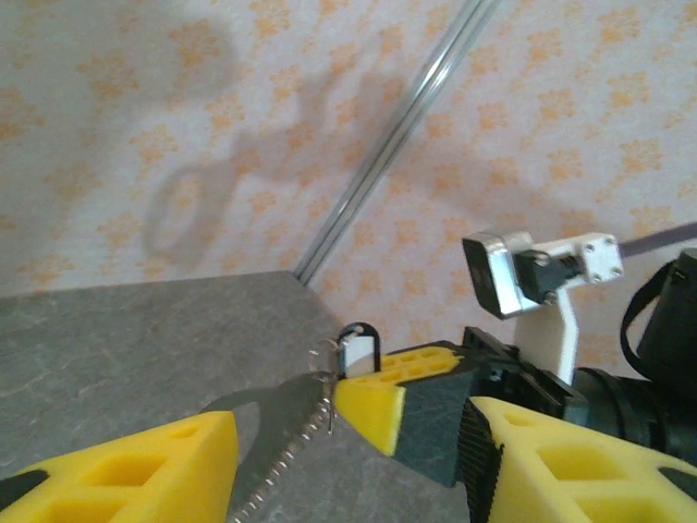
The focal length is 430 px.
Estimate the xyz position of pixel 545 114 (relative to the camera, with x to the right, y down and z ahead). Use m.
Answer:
(0.312, -0.228, 0.658)

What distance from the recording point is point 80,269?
547 mm

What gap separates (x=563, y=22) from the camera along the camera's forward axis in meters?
0.637

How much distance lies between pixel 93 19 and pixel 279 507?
522mm

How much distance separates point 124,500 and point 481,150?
2.428 ft

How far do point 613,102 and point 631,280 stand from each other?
0.836ft

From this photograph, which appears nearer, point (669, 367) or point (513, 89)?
point (669, 367)

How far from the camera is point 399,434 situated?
19.8cm

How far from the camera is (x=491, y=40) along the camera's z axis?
0.697m

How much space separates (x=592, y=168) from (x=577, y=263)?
0.523m

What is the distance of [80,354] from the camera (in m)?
0.488

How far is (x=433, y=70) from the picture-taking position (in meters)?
0.730

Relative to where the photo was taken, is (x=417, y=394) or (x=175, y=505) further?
(x=417, y=394)

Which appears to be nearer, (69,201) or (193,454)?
(193,454)

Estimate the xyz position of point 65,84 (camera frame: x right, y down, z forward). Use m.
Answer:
(-0.260, -0.167, 0.398)

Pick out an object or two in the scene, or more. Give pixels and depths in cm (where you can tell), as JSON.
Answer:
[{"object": "black-rimmed tag", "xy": [357, 349], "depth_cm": 21.6}, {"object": "keyring", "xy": [322, 355]}, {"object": "bead chain", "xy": [285, 458]}]

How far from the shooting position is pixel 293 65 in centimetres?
55.6

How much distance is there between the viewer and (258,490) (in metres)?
0.475
